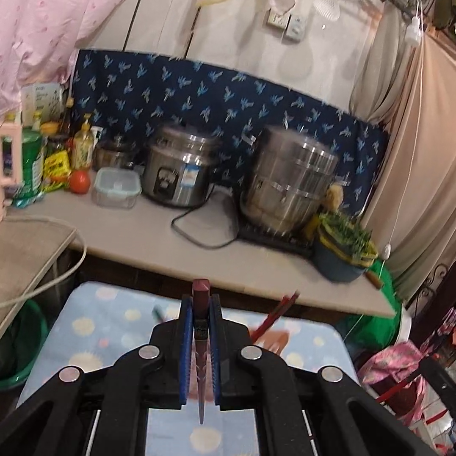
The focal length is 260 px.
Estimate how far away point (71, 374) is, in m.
0.063
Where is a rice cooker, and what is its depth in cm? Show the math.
Position in the image: (179, 175)
Opposite edges: (169, 206), (189, 130)
Size in the image = sqrt((189 - 169)^2 + (206 - 130)^2) = 79 px
Real size: about 25.5 cm
Depth = focal length * real size / size in the image = 260 * 25.5 / 79 = 83.9 cm
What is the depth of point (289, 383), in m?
0.062
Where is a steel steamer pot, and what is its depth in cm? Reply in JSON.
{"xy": [293, 183], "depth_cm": 71.9}
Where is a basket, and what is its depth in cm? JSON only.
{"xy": [274, 338], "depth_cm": 38.8}
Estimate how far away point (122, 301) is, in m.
0.539
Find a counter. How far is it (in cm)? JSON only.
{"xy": [158, 234], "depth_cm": 72.9}
